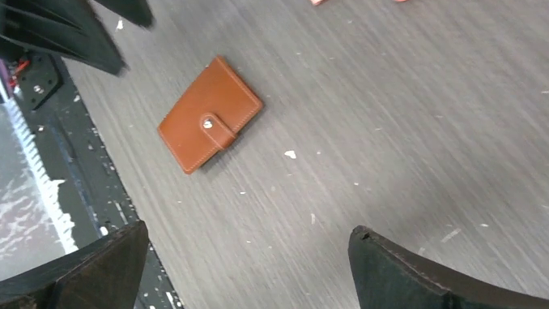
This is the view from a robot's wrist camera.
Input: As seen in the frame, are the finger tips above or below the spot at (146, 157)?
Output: below
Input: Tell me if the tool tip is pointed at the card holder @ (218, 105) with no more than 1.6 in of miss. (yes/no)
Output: no
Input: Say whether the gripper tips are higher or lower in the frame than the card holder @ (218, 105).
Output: lower
